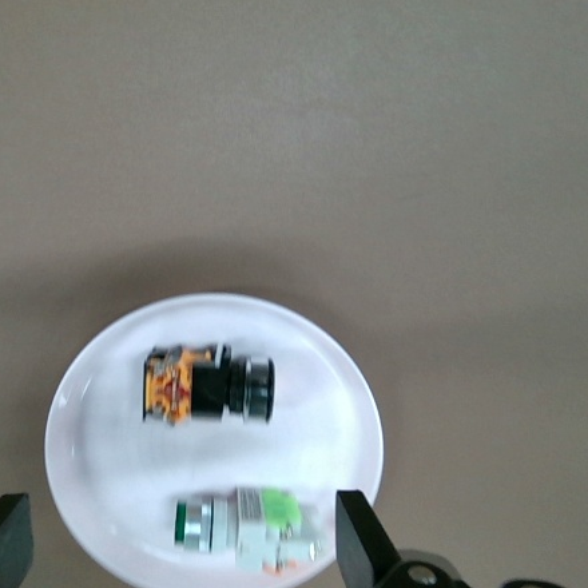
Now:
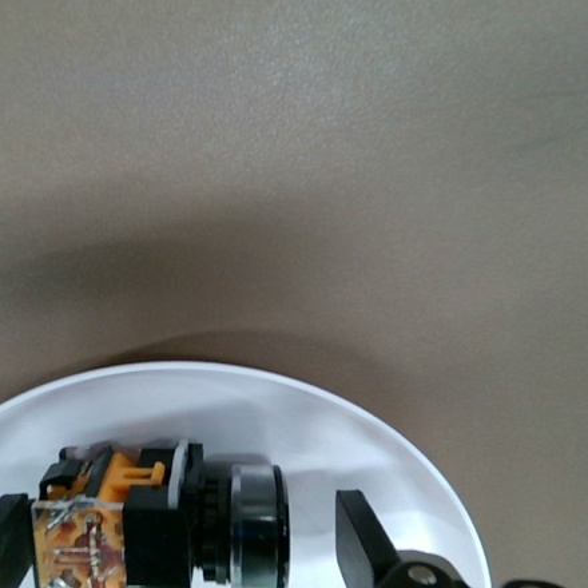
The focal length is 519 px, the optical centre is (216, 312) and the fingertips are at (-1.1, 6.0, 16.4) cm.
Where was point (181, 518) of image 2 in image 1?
[221, 373]
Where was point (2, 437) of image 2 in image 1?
[120, 340]
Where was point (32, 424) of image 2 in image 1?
[138, 332]
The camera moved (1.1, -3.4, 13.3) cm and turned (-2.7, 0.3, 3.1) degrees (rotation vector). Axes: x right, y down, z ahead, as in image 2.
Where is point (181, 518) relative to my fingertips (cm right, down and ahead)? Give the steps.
In image 1: (221, 373)
Lens distortion: small
With the camera's turn undone = (221, 373) rotated by (2.7, -0.3, -3.1) degrees = (221, 348)
Shift in y = 348 - 518 = -170 px
Pixels from centre = 348 - 312 = 36 px
Depth = (focal length * move down - pixels from centre * move ahead) / shift = (519 * (-3.4) - 36 * 13.3) / (-170) = (-1764.6 - 478.8) / (-170) = -2243.4 / (-170) = 13.2 cm
Right of the camera = (x - centre x) * depth / focal length = (181 - 216) * 13.2 / 519 = -0.9 cm
Down from the camera = (y - centre y) * depth / focal length = (518 - 312) * 13.2 / 519 = 5.2 cm
From the fingertips = (right, down, depth) - fingertips = (-0.9, 5.2, 13.2) - (-1.1, 6.0, 16.4) = (0.2, -0.8, -3.2) cm
Between the fingers? maybe
